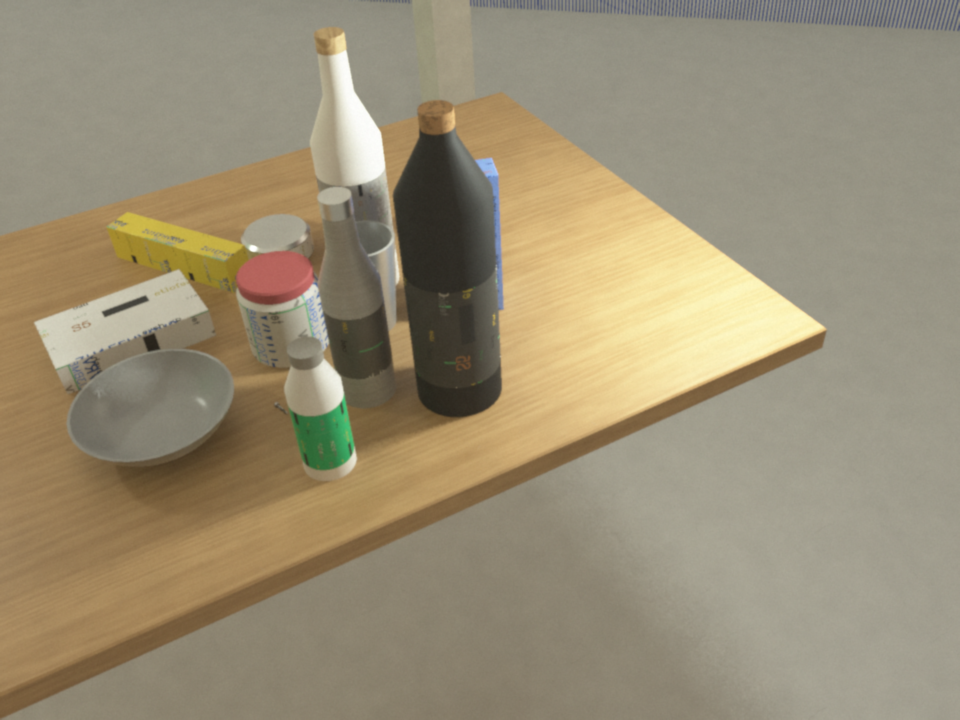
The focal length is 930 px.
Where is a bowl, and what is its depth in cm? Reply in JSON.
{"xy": [151, 407], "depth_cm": 95.8}
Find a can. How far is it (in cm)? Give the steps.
Position in the image: (278, 236)
Endpoints: (241, 237), (311, 236)
Size in the image = √((311 − 241)² + (237 − 236)²) = 70 px
Actual size ≈ 8.6 cm
Distance = focal length × actual size ÷ size in the image = 930 × 8.6 ÷ 70 = 114.3 cm
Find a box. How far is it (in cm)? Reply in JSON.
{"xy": [178, 250], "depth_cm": 110.9}
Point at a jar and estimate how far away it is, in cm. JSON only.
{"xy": [279, 304], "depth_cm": 94.5}
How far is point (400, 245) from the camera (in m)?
0.828
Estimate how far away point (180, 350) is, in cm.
96.7
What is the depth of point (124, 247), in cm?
115.9
